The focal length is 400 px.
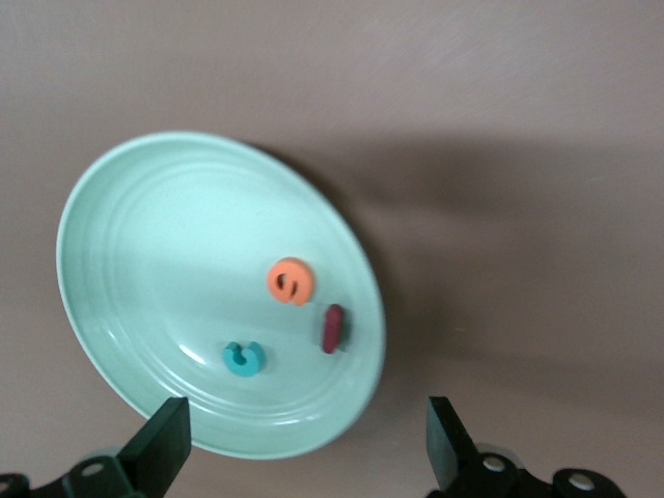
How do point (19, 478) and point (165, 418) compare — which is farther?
point (165, 418)

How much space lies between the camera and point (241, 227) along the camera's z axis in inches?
8.64

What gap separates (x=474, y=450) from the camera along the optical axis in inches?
4.47

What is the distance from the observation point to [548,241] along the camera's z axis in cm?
19.0

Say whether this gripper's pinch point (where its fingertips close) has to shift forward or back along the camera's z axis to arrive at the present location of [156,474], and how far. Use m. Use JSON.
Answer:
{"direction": "back", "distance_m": 0.043}

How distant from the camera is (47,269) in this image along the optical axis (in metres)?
0.274

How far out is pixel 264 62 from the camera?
0.193m

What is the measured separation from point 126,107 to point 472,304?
0.215 meters

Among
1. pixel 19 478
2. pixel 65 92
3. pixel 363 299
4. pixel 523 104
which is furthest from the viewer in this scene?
pixel 65 92

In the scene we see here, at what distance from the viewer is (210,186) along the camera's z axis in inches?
8.41

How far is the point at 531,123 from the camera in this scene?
6.89 inches

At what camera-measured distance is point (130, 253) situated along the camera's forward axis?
0.791 feet

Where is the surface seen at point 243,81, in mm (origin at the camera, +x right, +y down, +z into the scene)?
(-46, -86, 199)

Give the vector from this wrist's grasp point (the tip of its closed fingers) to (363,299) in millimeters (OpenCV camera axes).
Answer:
(25, -39, 37)

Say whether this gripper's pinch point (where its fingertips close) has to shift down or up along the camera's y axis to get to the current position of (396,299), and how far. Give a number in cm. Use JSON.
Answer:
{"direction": "up", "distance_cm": 3.7}

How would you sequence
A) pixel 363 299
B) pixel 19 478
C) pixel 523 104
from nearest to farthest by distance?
pixel 19 478 < pixel 523 104 < pixel 363 299

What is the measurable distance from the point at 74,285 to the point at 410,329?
20.2cm

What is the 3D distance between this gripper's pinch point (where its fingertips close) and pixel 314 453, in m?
0.129

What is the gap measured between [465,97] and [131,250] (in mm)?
202

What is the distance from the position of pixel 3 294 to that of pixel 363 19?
0.311 m

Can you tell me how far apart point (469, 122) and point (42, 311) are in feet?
1.019

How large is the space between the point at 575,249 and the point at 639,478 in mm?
140

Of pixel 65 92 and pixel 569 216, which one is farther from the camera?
pixel 65 92

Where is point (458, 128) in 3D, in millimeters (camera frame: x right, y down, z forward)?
(56, -57, 183)

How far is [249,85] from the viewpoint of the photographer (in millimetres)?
199

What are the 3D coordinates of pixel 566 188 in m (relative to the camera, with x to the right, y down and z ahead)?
(0.105, -0.029, 0.180)
